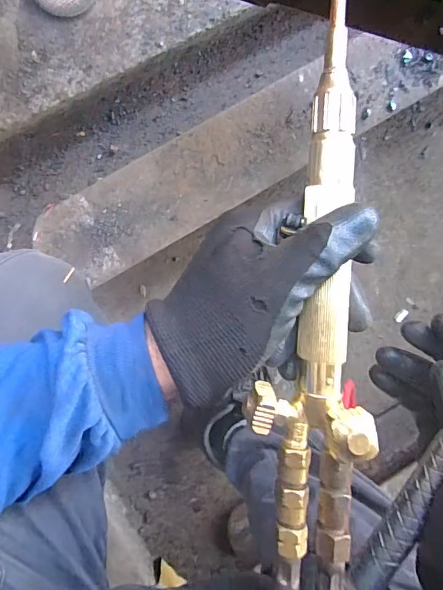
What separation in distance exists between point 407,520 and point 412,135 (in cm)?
69.5

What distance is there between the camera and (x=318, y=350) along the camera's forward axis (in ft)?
0.857

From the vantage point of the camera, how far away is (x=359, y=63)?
0.600m

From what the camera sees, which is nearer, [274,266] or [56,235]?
[274,266]

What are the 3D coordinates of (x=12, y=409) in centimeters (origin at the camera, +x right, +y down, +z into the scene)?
(-11.5, 6.0, 24.4)

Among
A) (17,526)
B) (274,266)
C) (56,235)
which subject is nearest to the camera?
(274,266)

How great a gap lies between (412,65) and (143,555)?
943 mm

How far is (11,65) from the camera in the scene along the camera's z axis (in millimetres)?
531

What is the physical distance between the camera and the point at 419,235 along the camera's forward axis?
0.860 metres

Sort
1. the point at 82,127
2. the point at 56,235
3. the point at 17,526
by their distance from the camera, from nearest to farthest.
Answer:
the point at 17,526 → the point at 56,235 → the point at 82,127

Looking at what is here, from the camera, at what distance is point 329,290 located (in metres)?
0.258

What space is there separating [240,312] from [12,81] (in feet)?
1.725

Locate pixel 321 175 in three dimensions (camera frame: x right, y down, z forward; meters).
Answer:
(0.059, -0.074, 0.257)

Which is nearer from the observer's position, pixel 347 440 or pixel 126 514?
pixel 347 440

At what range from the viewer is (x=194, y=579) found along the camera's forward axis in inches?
35.88

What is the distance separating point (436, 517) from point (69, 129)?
2.178 ft

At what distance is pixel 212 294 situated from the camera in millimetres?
239

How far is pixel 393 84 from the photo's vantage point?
2.037 ft

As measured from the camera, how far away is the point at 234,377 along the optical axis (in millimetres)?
244

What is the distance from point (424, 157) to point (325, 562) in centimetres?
74.9

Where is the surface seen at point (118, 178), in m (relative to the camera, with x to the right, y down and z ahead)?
(-0.145, -0.166, 0.578)

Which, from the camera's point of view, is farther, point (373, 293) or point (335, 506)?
point (373, 293)

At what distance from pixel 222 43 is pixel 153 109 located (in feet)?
0.553
